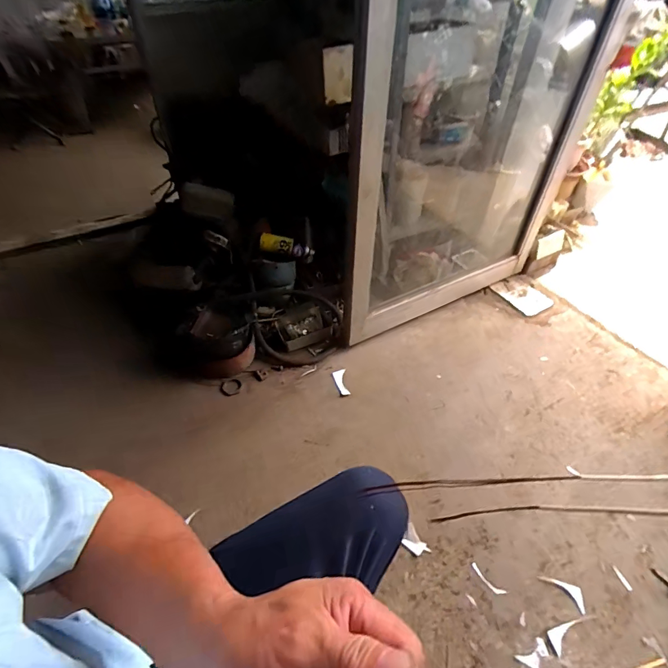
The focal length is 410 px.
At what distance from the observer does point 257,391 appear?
119.4 cm

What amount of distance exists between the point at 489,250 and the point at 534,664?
1227 mm

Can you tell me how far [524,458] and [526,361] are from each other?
13.56 inches

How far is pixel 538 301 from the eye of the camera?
4.723ft

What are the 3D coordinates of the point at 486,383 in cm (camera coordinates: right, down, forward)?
(44.7, 14.6, 118.9)

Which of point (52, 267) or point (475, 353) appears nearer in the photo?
point (475, 353)

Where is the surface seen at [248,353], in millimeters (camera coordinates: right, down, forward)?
(-249, 57, 1185)

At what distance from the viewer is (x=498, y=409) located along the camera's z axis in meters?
1.13

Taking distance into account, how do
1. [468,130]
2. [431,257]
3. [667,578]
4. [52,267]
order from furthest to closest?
[52,267] → [431,257] → [468,130] → [667,578]

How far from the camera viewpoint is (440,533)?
90.0 cm

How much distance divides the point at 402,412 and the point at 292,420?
30.5 centimetres

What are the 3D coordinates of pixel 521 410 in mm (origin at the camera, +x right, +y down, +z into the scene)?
(523, 215, 1133)

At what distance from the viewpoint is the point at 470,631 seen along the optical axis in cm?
78.6

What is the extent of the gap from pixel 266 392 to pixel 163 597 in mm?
930

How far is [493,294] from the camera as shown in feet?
4.84

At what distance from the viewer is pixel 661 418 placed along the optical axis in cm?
111.0

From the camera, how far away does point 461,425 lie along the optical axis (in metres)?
1.10

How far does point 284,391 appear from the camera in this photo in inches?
47.00

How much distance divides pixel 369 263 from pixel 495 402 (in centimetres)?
52.9

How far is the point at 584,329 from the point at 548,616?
88.4cm

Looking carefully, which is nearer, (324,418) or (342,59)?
(342,59)

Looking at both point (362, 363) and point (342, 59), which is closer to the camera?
point (342, 59)

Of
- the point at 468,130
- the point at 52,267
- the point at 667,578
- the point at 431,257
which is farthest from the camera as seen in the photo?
the point at 52,267
